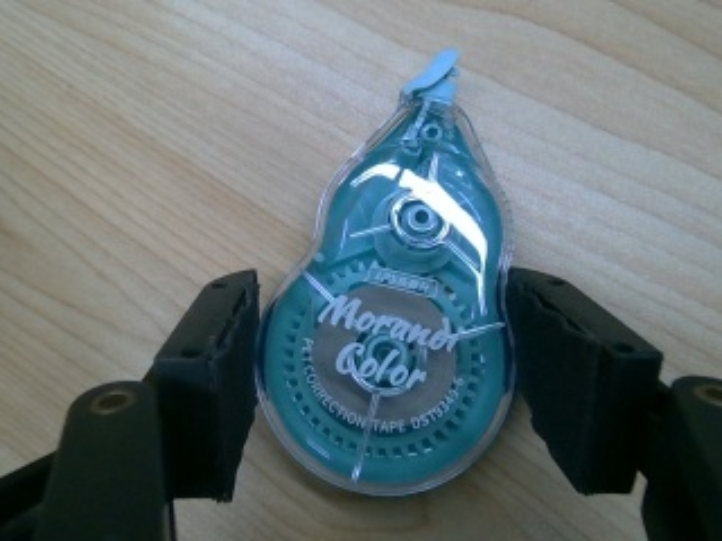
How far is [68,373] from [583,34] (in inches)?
5.79

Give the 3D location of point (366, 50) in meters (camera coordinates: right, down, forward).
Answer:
(0.001, -0.055, 0.122)

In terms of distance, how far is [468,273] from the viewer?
0.280 feet

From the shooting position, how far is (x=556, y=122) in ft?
0.392

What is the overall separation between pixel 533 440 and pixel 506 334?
1.35 inches

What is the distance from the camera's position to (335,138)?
0.387ft

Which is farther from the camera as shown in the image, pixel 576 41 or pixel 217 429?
pixel 576 41

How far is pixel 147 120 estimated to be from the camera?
0.388 ft

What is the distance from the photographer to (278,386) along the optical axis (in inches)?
3.32

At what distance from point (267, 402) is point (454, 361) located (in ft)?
0.108

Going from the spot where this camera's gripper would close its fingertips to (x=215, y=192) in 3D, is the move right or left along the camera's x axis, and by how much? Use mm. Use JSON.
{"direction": "left", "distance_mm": 39}

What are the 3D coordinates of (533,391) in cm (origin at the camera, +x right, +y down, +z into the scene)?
(2.9, 2.0, 8.3)

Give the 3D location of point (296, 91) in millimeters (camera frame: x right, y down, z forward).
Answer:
(-16, -44, 120)

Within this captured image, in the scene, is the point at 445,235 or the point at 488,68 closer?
the point at 445,235

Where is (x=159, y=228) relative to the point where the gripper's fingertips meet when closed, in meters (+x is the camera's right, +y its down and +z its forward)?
(-0.052, -0.016, 0.001)

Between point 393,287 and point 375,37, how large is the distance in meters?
0.073

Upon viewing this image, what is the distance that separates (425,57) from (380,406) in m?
0.087

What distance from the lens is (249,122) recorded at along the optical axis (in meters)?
0.118

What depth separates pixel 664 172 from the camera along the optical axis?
0.118m

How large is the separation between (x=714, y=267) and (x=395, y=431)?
3.34 inches

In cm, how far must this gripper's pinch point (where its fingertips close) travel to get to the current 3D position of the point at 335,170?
3.2

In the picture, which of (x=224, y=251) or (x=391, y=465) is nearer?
(x=391, y=465)

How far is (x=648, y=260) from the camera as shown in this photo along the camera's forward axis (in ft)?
0.374

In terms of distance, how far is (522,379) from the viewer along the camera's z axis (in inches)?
3.42

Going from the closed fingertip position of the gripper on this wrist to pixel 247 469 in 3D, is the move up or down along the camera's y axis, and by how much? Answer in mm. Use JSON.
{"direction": "down", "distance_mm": 37}
